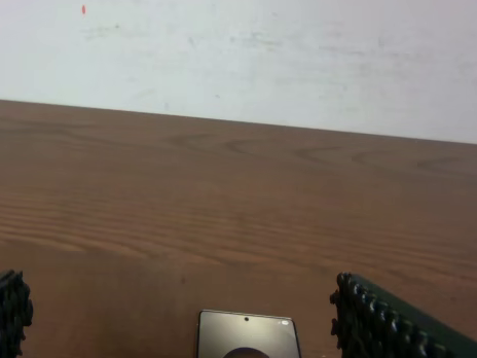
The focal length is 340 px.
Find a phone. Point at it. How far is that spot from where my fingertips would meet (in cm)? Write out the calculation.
Where the fingertips would meet: pixel (186, 292), depth ≈ 9.5 cm
Phone: pixel (235, 335), depth ≈ 25.2 cm
Ahead = object depth - fingertip depth = 25.2 - 9.5 = 15.7 cm
Right of the fingertips ≈ 3.6 cm
Down from the fingertips ≈ 8.9 cm
Total distance = √(ahead² + right² + down²) = √(15.7² + 3.6² + 8.9²) = 18.4 cm
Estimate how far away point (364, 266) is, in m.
0.333
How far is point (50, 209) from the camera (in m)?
0.371
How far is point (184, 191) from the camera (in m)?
0.417
